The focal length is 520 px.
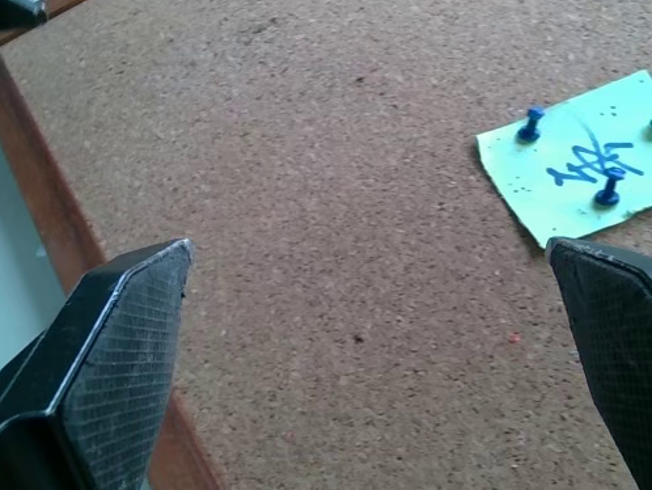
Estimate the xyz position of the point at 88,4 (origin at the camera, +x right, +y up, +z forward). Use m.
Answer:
(-0.131, 0.133, 0.277)

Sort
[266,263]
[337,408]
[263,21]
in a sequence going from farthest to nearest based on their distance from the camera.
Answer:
[263,21] → [266,263] → [337,408]

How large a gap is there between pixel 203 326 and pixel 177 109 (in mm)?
105

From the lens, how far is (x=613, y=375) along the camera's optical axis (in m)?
0.081

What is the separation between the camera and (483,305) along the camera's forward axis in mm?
163

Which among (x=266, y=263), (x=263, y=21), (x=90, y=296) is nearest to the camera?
(x=90, y=296)

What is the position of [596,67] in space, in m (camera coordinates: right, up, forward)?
(0.108, 0.071, 0.200)

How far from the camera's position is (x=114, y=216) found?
0.206 metres

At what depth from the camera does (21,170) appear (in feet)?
0.741

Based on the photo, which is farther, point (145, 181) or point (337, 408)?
point (145, 181)

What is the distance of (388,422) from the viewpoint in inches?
5.98

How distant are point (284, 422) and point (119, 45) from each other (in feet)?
0.676

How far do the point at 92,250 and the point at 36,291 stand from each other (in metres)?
0.030

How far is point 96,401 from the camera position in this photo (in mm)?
64

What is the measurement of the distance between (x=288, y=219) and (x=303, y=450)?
80 mm

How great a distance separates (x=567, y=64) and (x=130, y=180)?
186mm

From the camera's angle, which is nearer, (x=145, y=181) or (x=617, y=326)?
(x=617, y=326)

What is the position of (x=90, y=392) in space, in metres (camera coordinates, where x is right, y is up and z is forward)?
(-0.028, -0.018, 0.063)

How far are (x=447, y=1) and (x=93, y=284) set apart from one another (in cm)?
21.7

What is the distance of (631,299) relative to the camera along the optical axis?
7.5 centimetres

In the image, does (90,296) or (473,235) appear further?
(473,235)

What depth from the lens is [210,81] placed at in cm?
23.2

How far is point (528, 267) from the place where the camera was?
6.55 inches
